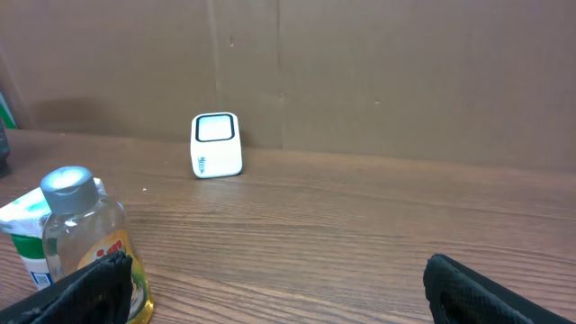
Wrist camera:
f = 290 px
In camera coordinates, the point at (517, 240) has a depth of 37 cm.
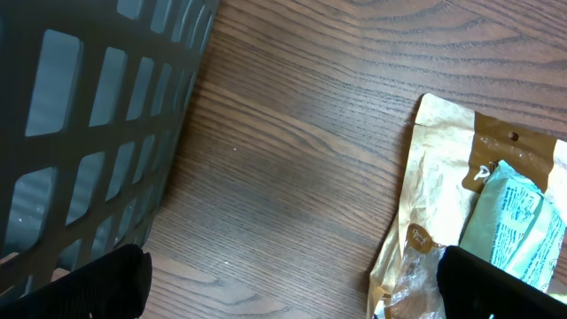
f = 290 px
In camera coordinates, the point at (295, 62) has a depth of 23 cm.
